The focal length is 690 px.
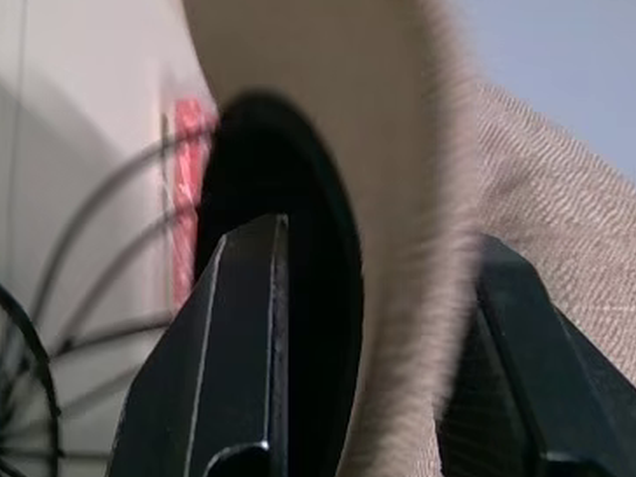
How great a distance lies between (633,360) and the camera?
107 millimetres

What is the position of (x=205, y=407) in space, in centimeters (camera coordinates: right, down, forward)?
(-1.0, 1.5, 6.1)

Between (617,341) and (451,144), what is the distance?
0.06 metres

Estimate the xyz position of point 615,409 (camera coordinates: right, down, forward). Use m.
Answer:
(0.027, 0.016, 0.067)

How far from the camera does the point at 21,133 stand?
28.9 cm

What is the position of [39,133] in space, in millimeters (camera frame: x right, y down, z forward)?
(-128, -48, 304)

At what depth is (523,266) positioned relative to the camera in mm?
79

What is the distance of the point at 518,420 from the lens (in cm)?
6.5

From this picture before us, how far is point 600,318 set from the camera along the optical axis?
109 mm

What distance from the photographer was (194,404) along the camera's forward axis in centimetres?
6.2

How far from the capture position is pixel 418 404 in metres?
0.07

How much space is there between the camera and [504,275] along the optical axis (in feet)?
0.25

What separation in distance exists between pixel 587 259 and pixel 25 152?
0.25 metres

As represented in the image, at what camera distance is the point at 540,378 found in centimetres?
6.7
